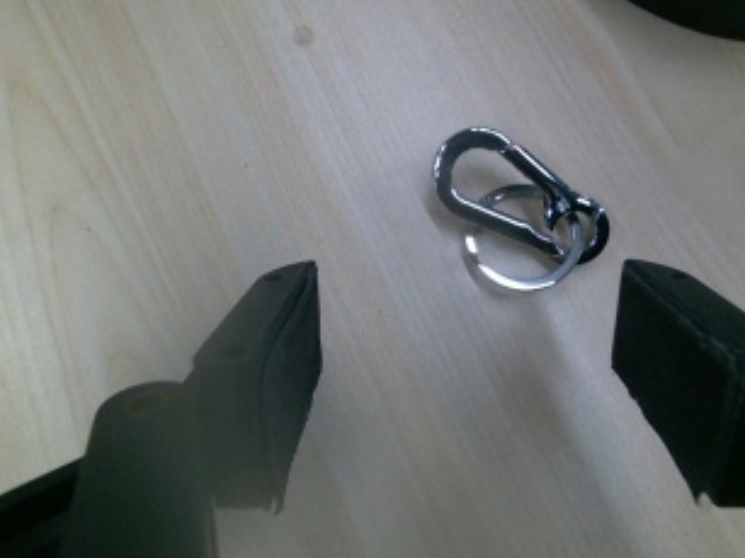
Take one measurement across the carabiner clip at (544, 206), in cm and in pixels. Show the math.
True size ≈ 5.0 cm
Edges: (437, 153), (608, 238)
Size in the image = √((608 - 437)² + (238 - 153)²) = 191 px
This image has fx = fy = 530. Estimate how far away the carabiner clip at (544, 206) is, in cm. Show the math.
Distance = focal length × true size / size in the image = 530 × 5.0 / 191 = 13.9 cm
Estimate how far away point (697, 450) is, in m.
0.076
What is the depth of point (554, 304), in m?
0.138
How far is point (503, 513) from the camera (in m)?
0.129
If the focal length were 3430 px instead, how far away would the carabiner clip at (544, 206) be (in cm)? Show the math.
Distance = focal length × true size / size in the image = 3430 × 5.0 / 191 = 89.8 cm
